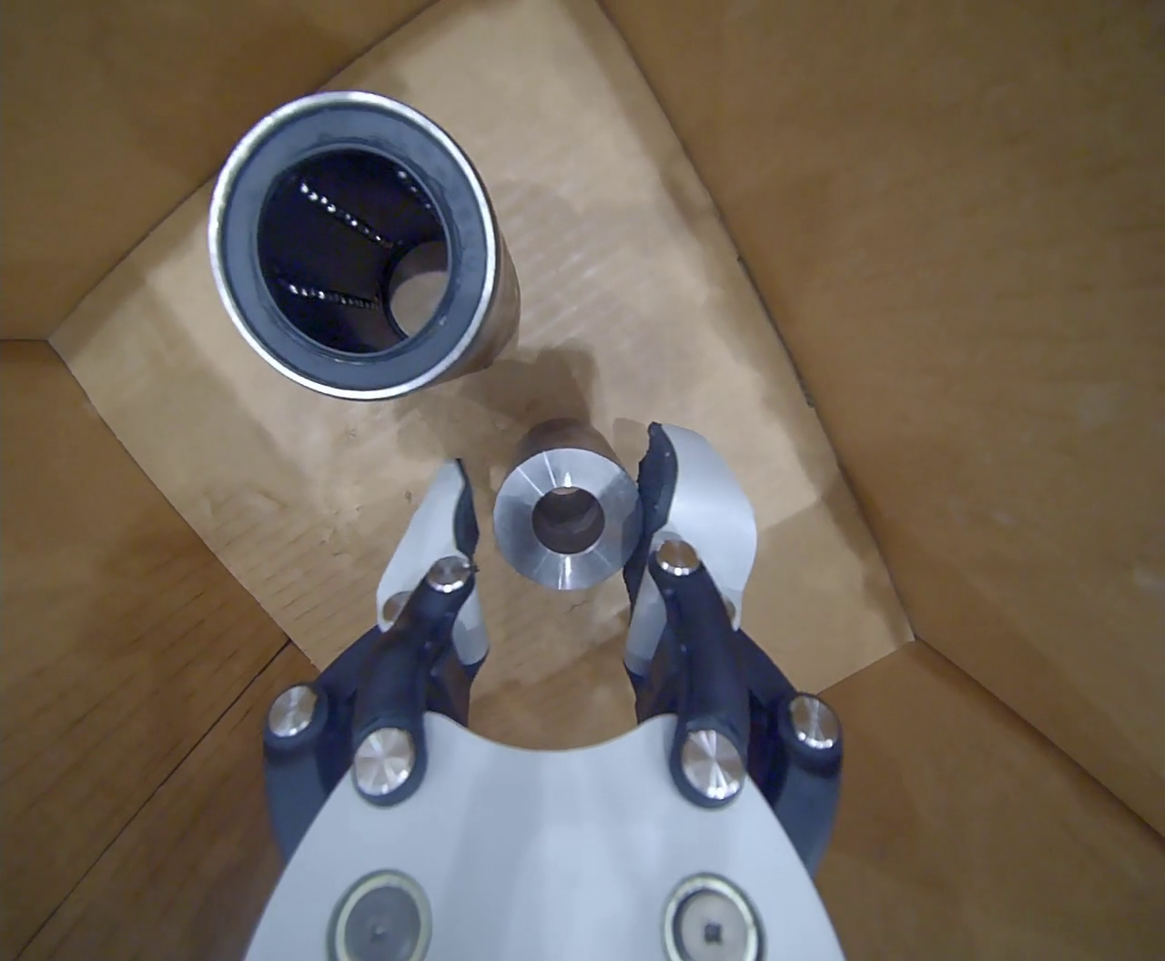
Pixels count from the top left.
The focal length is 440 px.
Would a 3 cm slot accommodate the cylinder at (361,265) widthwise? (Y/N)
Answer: N.
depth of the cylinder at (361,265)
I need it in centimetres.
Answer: 11.6
